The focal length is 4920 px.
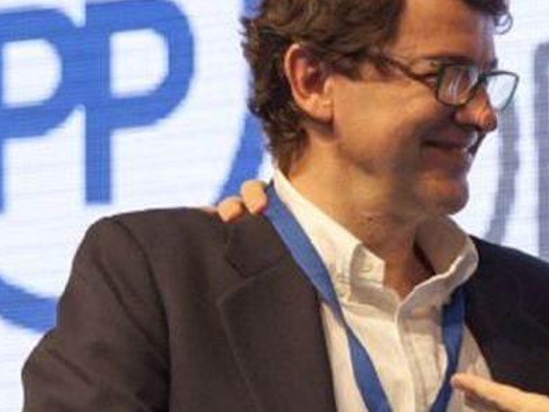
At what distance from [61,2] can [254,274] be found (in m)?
3.14

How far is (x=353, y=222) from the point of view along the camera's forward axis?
626 centimetres

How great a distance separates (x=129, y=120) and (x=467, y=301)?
8.63 feet

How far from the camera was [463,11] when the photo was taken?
249 inches

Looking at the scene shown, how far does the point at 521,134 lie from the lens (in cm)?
836

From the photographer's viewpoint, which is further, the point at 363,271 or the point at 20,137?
the point at 20,137

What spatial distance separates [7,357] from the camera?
352 inches

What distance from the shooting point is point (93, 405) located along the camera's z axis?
568cm

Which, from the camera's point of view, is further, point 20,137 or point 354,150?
point 20,137

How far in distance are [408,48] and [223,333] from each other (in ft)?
1.85

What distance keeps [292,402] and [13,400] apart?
3166mm

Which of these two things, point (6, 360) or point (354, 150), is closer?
point (354, 150)

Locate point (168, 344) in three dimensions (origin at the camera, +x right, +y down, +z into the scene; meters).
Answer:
(-0.13, 0.16, 5.84)

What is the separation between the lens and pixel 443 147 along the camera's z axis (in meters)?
6.28

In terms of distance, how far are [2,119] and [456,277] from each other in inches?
115

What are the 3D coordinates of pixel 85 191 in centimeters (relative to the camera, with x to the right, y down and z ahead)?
(-34, -3, 895)

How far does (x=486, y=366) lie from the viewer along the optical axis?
6.27 m

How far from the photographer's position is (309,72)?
6.37m

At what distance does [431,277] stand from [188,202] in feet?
8.06

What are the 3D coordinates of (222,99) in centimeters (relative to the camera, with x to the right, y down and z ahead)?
(-9, -19, 879)

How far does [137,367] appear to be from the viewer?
18.9 feet
